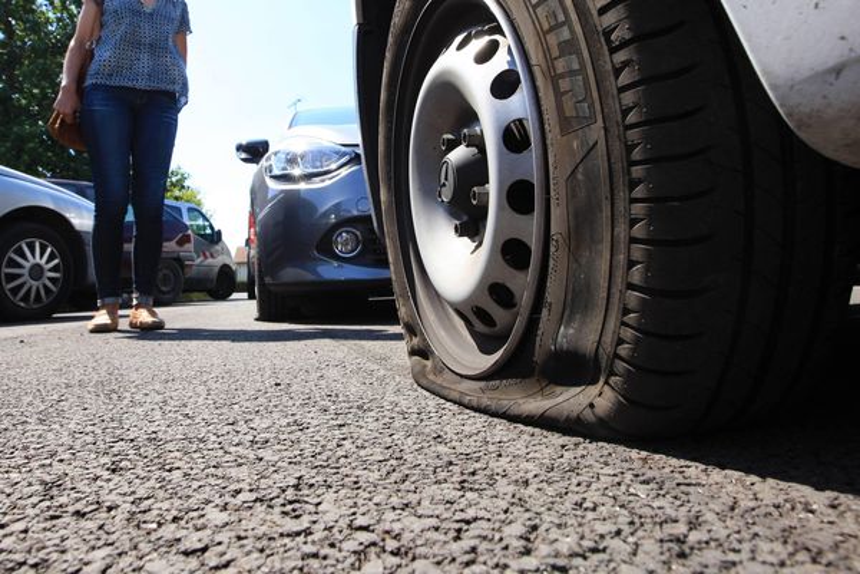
Operator: The parked car at (x=311, y=217) — depth, in metres? No need to be exact. Tell me briefly.
Robot: 4.6 meters.
Operator: what is distance of the car front bumper at (x=313, y=233) to the camera
(Unit: metres) No need to be exact. Tell me briefly.
Robot: I'd say 4.6 meters.
Operator: How far does the camera sit from the woman's jeans at (x=126, y=177), in metres? No need to be exact. Tell me briefly.
Robot: It's 4.7 meters away.
Operator: Compute the depth of the spot at pixel (x=582, y=240) in camera coordinates. (Unit: metres) No need to be exact. Tell me briefly.
Robot: It's about 2.4 meters away.
Operator: how far away is the spot at pixel (x=748, y=263) from the camera in this shot
(Unit: metres) No need to be exact. Tell me briefly.
Robot: Maybe 2.3 meters.
Operator: What's the camera's distance to the spot at pixel (x=402, y=32), in metres? No need to be exact. Tell me briefly.
Robot: Roughly 3.0 meters.
Operator: How far do you reckon the spot at pixel (x=582, y=240) is from the woman's jeans at (x=126, y=177), in metres? No need to be exact. Tell me briefly.
Robot: That's roughly 3.0 meters.
Operator: How far away from the viewer does the spot at pixel (x=119, y=10) sit, in metres? No need to be exact. Tell me briefly.
Robot: I'd say 4.7 meters.
